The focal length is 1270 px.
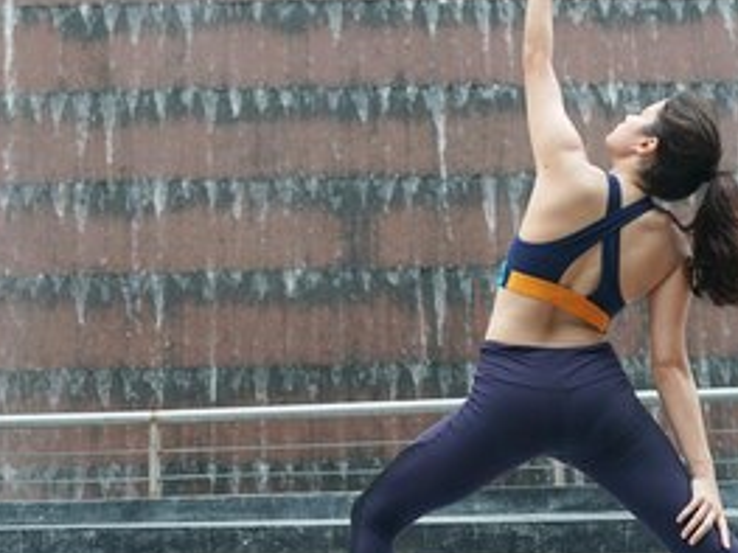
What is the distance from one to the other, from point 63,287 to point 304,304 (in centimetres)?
239

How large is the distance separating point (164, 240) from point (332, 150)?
1.90 metres

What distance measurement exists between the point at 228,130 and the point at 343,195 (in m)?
1.36

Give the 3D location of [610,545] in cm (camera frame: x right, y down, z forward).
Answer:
(134, 149, 697)

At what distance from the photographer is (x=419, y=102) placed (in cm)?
1300

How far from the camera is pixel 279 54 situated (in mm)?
13166

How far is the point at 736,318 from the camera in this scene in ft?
41.1

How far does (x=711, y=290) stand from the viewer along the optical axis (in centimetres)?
358

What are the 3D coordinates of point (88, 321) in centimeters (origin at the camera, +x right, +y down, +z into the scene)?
(-274, 44, 1254)

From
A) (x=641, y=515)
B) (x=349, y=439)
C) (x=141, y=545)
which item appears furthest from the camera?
(x=349, y=439)

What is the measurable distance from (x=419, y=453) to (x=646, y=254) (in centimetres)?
90

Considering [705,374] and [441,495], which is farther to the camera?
[705,374]

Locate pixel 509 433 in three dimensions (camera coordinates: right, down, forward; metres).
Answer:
(0.40, 0.45, 3.65)

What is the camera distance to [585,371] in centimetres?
362

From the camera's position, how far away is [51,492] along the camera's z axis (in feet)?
39.3

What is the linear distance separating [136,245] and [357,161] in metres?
2.35

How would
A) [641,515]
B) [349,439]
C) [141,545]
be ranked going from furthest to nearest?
1. [349,439]
2. [141,545]
3. [641,515]

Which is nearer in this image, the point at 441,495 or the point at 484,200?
the point at 441,495

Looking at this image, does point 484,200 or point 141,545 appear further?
point 484,200

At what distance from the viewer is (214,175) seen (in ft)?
42.2

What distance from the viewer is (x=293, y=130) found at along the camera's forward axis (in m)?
12.9

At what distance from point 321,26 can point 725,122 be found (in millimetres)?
4243

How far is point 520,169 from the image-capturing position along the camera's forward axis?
506 inches
